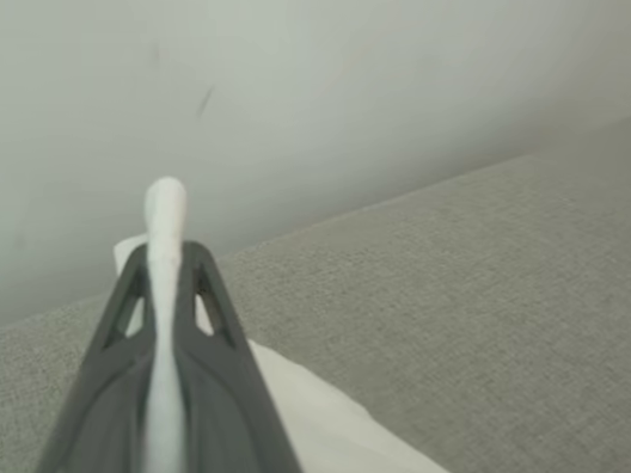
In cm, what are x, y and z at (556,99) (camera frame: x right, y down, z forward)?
(20.5, -12.0, 57.7)

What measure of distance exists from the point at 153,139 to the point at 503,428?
0.750 ft

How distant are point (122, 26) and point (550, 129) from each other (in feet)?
1.469

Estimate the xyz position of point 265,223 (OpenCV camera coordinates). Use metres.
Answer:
(-0.037, -0.009, 0.440)

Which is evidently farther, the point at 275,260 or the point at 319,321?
the point at 275,260

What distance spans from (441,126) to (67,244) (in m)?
0.309

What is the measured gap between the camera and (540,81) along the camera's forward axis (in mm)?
545

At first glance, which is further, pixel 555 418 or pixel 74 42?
pixel 74 42

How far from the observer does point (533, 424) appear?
22.1cm

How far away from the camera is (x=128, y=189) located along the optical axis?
1.120ft

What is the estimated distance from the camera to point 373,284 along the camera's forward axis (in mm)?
266

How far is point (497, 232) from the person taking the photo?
322mm

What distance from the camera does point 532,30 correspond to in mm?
490

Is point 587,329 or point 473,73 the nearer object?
point 587,329

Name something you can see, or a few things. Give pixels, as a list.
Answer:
- white sleeve (349,461)

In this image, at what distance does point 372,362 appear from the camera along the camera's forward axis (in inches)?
8.96

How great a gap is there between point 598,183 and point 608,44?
24.5 centimetres

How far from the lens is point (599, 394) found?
240 mm
